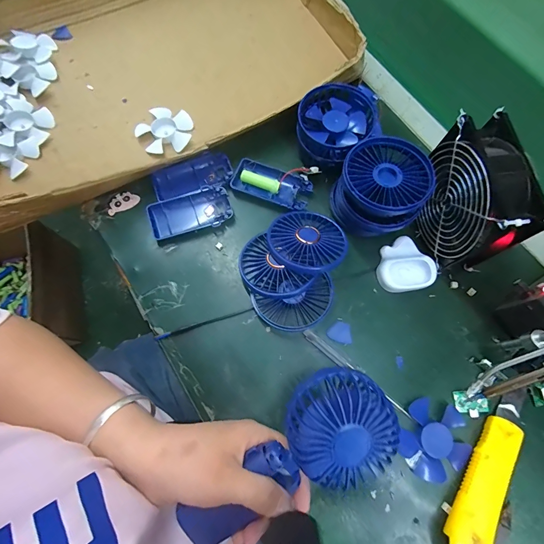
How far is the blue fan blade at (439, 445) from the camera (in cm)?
30.9
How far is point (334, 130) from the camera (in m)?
0.36
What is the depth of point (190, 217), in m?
0.37
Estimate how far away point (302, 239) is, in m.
0.35
